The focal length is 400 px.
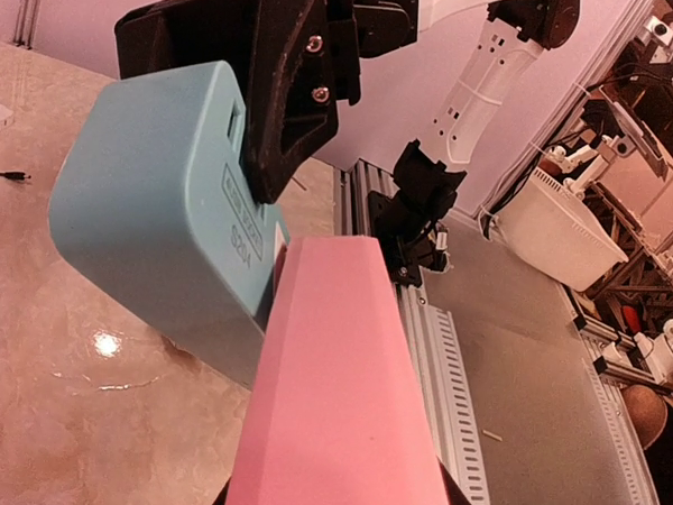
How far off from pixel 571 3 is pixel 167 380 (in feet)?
1.753

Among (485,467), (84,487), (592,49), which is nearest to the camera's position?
(84,487)

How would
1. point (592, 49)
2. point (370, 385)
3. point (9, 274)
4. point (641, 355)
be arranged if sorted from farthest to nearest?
point (641, 355) → point (592, 49) → point (9, 274) → point (370, 385)

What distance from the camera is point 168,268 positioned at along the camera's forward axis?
0.070 m

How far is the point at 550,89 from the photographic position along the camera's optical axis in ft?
2.084

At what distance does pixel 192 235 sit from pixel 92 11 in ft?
2.516

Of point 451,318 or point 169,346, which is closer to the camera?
point 169,346

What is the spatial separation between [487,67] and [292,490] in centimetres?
46.2

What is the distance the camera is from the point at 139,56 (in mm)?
110

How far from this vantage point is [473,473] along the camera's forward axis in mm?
341

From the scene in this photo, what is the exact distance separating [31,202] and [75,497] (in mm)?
282

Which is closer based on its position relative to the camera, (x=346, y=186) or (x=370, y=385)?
(x=370, y=385)

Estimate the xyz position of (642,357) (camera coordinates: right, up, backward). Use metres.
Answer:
(0.739, -0.255, -0.737)

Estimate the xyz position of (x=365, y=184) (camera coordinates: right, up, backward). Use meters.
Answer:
(0.050, 0.117, -0.679)

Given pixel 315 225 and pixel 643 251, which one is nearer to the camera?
pixel 315 225

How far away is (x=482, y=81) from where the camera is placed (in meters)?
0.406

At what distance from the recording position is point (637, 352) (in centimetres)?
75.0

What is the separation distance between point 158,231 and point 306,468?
0.044 meters

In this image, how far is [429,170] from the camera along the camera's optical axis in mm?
484

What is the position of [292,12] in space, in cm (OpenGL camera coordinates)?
(-1.3, 7.2, -10.3)

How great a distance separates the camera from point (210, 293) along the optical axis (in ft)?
0.265

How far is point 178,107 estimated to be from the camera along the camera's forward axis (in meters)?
0.067

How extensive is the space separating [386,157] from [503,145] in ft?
0.776
